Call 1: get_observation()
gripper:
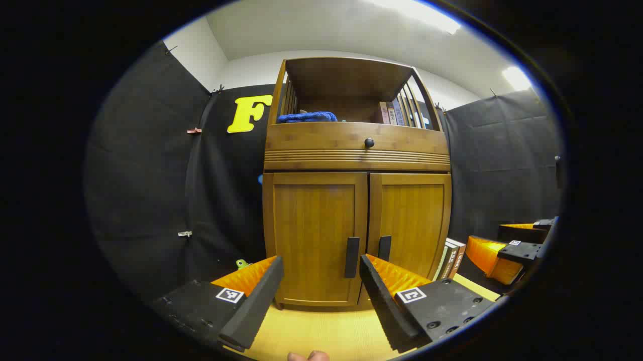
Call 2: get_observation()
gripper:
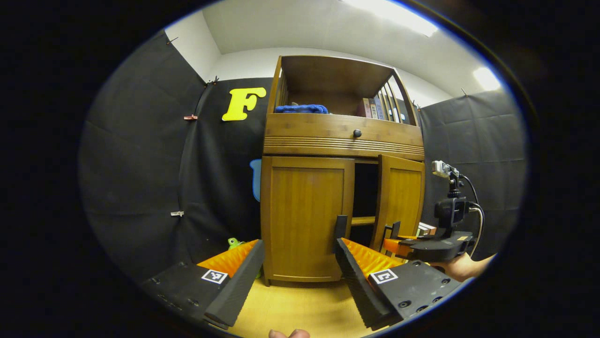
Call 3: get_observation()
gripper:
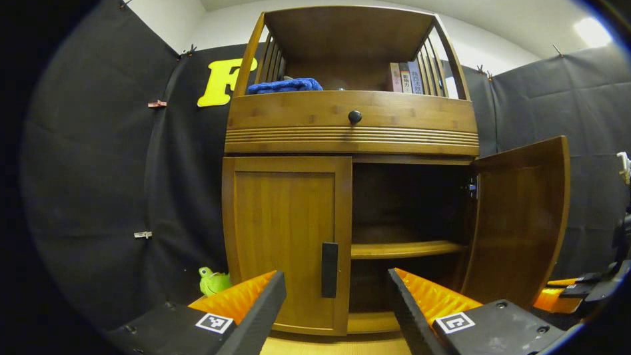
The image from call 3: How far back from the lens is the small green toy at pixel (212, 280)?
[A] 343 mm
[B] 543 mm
[B]
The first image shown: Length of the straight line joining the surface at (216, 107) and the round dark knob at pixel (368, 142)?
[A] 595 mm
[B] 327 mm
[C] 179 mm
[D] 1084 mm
[D]
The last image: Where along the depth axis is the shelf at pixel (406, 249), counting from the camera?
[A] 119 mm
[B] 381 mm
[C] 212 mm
[B]
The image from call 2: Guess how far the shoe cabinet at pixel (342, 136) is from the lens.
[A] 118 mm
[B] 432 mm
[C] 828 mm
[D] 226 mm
[B]
